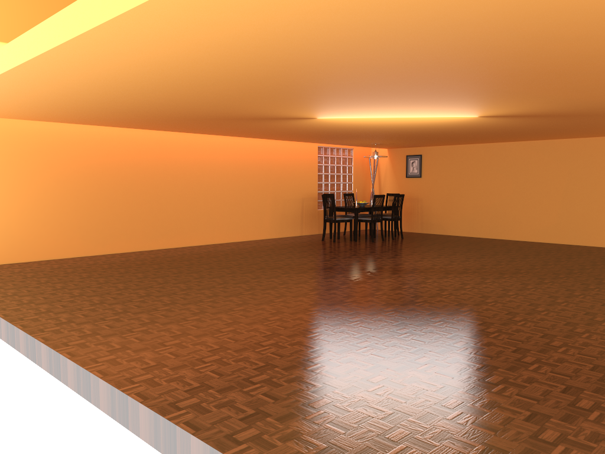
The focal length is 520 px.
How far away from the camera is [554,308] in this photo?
13.6 feet

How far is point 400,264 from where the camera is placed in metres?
6.41

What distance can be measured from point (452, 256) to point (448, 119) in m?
2.07

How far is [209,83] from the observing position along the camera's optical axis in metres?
3.85

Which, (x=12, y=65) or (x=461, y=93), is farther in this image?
(x=461, y=93)

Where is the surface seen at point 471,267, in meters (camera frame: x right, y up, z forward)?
(1.99, -0.48, 6.19)

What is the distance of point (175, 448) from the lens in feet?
7.05

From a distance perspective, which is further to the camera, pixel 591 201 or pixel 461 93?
pixel 591 201

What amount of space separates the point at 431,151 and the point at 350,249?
11.4 ft

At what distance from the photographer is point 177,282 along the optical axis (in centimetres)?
520

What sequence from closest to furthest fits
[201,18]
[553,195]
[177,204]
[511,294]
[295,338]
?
[201,18] < [295,338] < [511,294] < [177,204] < [553,195]

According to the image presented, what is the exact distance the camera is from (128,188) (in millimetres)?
7460

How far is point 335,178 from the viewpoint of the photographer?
10560 millimetres

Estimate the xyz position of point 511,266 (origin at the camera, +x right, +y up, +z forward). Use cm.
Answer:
(249, -47, 624)

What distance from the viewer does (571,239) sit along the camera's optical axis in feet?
28.0

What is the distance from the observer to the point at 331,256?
708 centimetres

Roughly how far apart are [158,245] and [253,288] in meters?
3.40

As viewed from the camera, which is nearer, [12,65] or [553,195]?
[12,65]

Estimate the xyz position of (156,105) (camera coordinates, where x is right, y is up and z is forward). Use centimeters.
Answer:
(-137, 114, 493)

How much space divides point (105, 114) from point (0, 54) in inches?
83.2

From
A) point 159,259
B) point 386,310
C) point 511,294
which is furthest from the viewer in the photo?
point 159,259

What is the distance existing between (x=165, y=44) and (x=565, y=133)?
22.0ft

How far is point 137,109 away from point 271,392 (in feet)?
11.9
